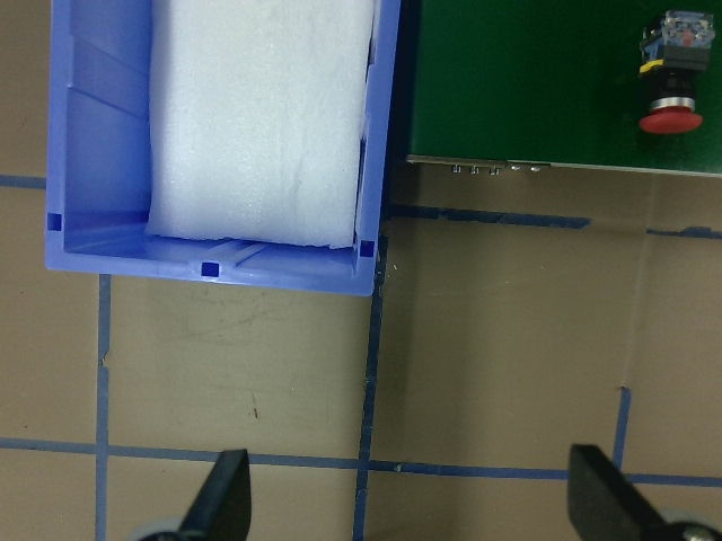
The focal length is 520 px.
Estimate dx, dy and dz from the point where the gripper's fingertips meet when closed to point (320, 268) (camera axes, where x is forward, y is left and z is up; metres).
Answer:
(0.188, 0.041, 0.060)

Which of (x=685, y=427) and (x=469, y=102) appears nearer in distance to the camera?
(x=469, y=102)

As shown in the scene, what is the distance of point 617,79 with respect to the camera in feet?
1.253

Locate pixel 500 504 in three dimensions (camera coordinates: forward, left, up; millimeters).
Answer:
(499, -130, -222)

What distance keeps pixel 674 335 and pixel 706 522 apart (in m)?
0.194

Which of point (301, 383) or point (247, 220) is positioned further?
point (301, 383)

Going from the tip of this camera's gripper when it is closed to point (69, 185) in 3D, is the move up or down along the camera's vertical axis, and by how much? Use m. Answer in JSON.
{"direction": "up", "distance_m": 0.111}

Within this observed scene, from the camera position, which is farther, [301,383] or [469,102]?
[301,383]

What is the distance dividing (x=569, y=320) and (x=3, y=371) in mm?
510

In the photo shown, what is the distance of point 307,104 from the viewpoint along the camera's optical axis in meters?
0.415

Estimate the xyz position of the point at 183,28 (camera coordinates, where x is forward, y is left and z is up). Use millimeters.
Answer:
(405, 140, 189)

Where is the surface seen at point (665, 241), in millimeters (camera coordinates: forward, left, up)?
(472, -272, 28)

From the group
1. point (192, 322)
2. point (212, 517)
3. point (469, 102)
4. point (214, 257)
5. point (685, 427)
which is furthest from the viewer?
point (685, 427)

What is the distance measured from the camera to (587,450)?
0.138 meters

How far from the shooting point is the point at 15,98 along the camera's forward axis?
43.4cm

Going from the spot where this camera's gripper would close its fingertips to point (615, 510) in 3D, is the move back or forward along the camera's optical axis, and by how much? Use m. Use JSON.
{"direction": "back", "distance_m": 0.044}

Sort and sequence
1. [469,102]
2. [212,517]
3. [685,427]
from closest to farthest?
1. [212,517]
2. [469,102]
3. [685,427]

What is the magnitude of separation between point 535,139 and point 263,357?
0.292 m

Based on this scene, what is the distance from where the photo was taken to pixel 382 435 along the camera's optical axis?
0.485 m

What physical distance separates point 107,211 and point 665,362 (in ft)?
1.615

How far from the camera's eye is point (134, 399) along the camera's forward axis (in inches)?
18.59

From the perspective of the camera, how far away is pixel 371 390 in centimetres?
47.9

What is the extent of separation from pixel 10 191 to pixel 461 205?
0.387m

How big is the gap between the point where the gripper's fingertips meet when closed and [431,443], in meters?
0.347

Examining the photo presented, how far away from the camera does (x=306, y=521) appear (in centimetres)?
49.4

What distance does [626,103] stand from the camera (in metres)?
0.384

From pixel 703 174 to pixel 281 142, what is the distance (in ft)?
1.073
